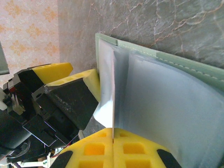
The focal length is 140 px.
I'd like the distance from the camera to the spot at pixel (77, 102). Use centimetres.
The spot at pixel (77, 102) sits about 13.9 centimetres away.
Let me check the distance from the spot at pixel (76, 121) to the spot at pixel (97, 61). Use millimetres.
About 77 millimetres apart.
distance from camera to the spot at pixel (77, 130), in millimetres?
Close to 152 millimetres.
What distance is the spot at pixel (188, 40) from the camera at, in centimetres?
It's 6.7 centimetres away.
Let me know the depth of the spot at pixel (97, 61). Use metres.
Close to 0.173 metres.
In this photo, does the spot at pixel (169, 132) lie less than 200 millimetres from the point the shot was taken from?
Yes
